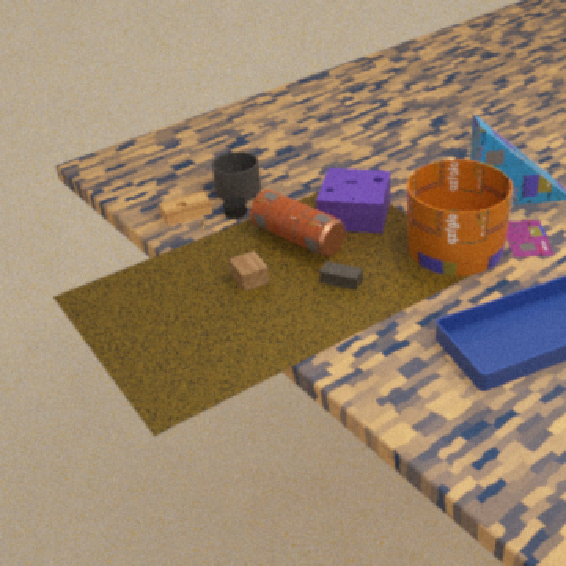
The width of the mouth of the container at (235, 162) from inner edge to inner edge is 6.3 cm.
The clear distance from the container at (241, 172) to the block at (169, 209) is 2.3 cm.
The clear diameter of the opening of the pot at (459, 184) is 12.8 cm.
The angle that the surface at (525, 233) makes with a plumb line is 90°.
